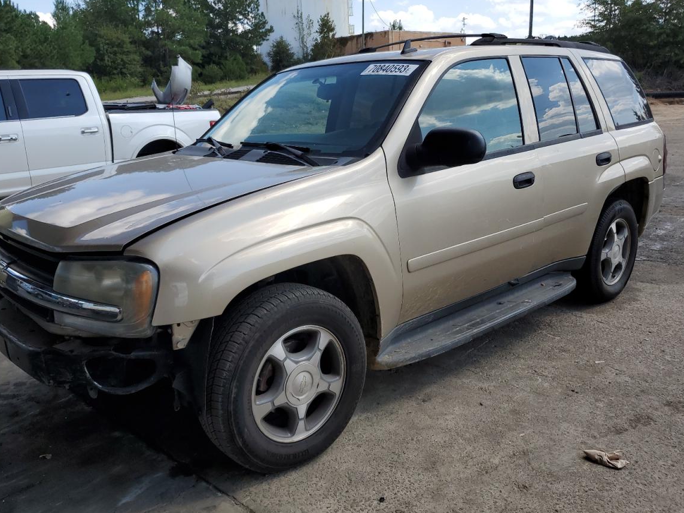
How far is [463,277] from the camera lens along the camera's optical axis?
3.35 m

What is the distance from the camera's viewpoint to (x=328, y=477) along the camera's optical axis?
8.81ft

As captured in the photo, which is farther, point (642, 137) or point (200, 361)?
point (642, 137)

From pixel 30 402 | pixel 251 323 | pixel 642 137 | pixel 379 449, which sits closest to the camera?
pixel 251 323

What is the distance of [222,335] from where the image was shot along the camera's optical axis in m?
2.42

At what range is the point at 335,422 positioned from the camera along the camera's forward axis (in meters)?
2.82

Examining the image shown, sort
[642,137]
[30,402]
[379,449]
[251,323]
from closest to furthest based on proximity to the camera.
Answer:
[251,323] < [379,449] < [30,402] < [642,137]

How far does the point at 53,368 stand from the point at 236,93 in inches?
1148

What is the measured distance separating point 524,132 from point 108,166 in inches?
93.5

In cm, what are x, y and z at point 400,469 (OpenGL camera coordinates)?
(25, -91, -273)

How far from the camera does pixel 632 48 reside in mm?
39992

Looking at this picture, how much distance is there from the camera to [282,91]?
151 inches

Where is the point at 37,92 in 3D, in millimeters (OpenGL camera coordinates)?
(-3677, 1979, -7653)

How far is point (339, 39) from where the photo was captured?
207 ft

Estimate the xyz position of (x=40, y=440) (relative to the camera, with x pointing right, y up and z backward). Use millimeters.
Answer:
(-1443, -879, -3021)

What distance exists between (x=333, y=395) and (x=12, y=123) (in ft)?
20.7

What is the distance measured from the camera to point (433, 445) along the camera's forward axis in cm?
290

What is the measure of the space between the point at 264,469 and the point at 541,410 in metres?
1.45

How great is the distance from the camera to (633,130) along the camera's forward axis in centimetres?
458

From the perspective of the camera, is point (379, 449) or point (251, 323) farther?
point (379, 449)

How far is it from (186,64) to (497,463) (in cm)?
919

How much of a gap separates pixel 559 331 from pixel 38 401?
3195mm

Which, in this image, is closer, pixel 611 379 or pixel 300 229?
pixel 300 229
